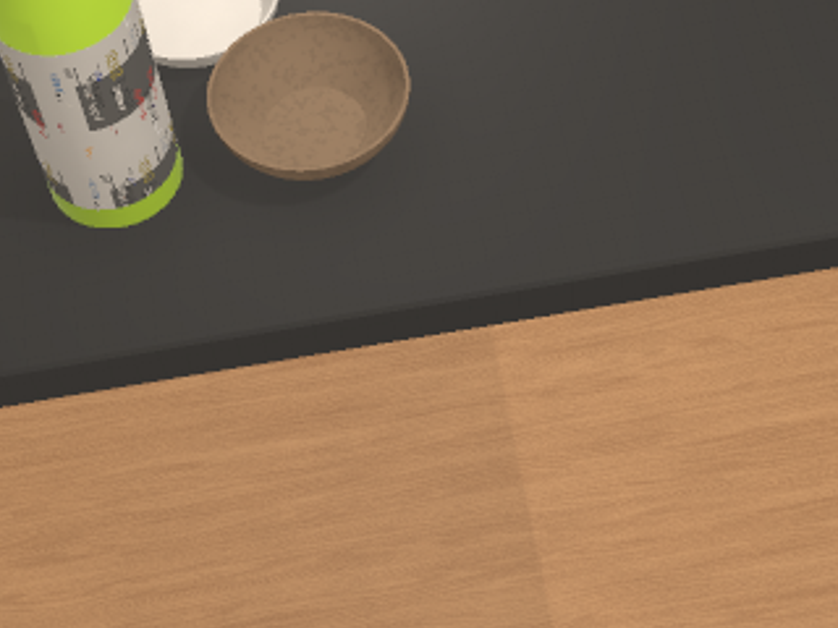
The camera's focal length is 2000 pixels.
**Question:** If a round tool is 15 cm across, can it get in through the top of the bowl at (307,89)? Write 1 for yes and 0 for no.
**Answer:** 0

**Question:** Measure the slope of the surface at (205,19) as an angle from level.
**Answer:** Approximately 0°

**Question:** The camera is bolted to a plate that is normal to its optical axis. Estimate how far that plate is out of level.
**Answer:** Approximately 34°

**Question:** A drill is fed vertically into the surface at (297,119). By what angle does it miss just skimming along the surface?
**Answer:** Approximately 90°

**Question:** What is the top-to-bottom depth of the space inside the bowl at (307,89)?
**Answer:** Approximately 3 cm

